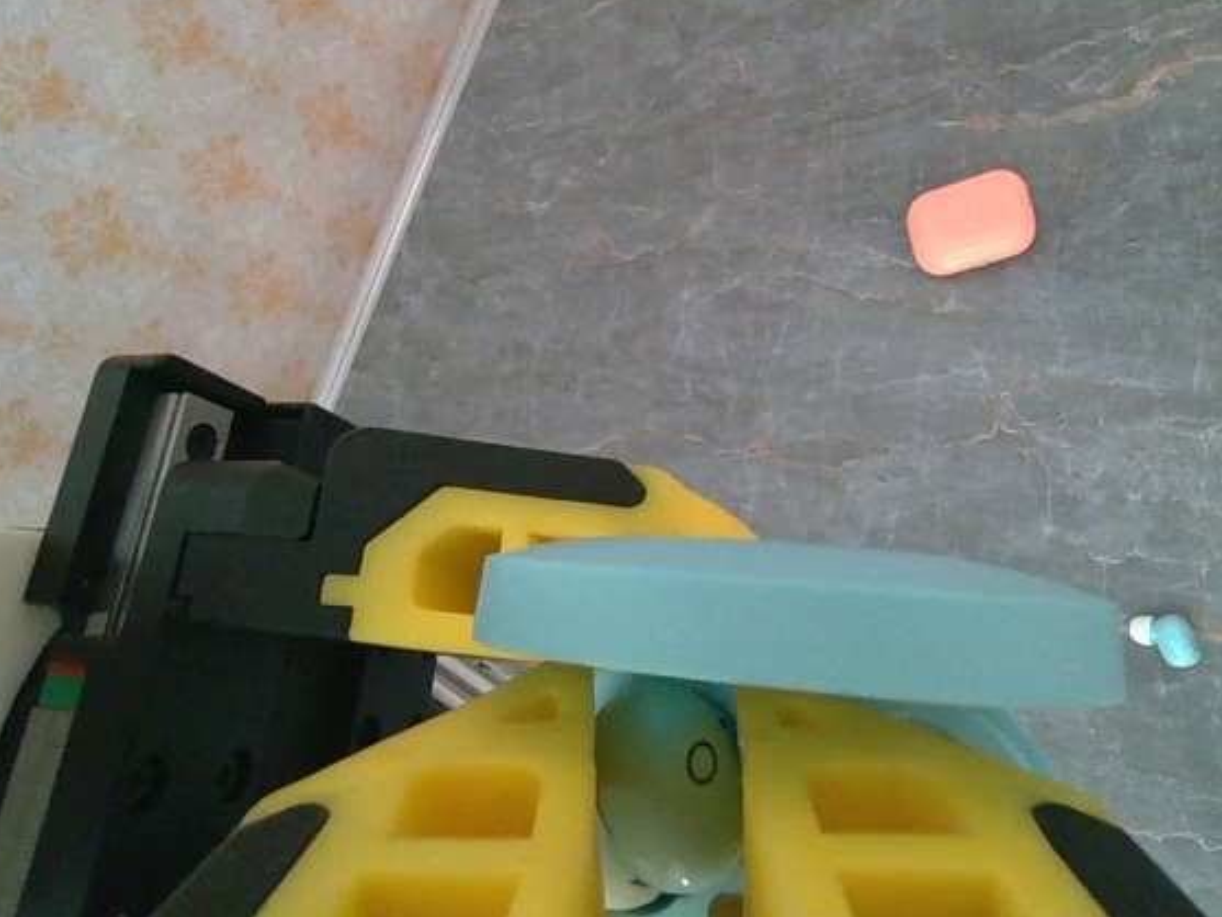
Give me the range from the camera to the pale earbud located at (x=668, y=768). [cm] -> 8.6 centimetres.
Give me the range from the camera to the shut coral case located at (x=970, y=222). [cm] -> 42.3 centimetres.
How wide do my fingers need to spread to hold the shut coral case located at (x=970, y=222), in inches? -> 2.3 inches.
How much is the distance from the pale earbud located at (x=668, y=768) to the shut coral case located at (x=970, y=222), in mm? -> 386 millimetres.
